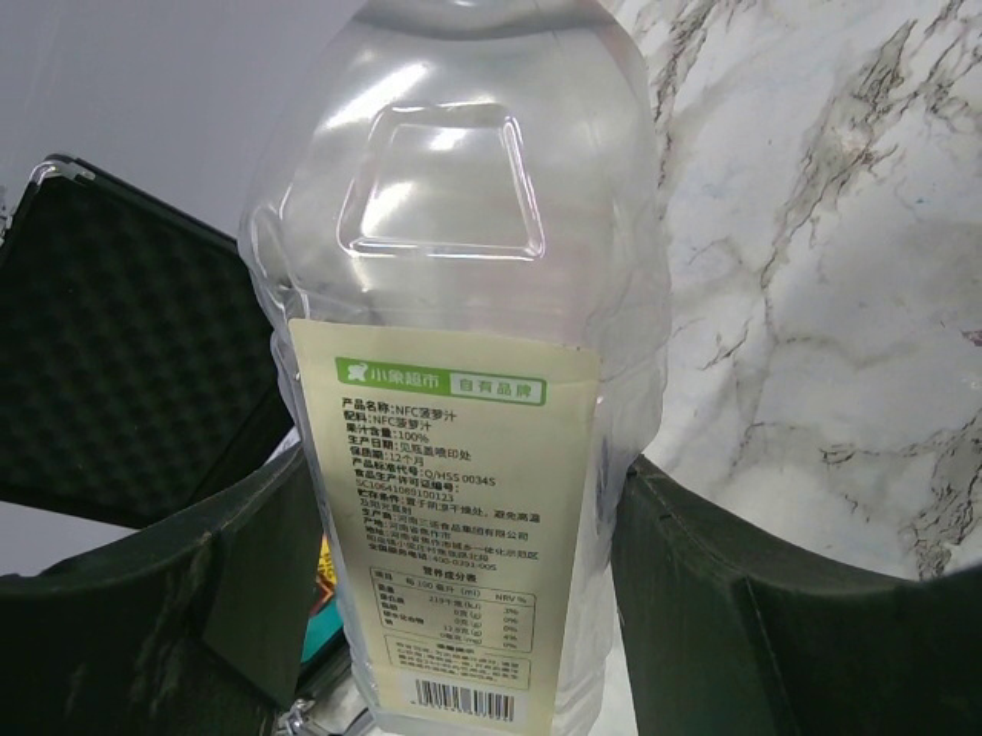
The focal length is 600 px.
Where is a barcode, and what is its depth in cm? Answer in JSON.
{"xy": [482, 704], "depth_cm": 15.4}
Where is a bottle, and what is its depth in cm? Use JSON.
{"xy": [458, 175], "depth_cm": 8.8}
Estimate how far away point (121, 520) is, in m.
0.54
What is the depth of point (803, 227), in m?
0.29
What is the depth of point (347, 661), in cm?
40.0
